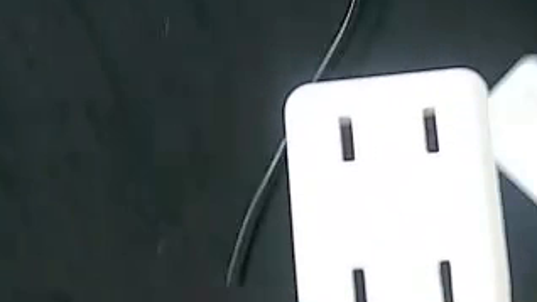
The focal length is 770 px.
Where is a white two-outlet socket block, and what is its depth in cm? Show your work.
Position in the image: (401, 250)
Endpoints: (298, 283), (506, 263)
Size in the image = sqrt((506 - 298)^2 + (283 - 263)^2) = 209 px
Physical size ≈ 3.2 cm
Distance from the camera = focal length * physical size / size in the image = 770 * 3.2 / 209 = 11.8 cm
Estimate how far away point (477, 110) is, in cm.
11.9
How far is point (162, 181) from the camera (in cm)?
26.6
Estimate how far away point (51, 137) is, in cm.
26.9
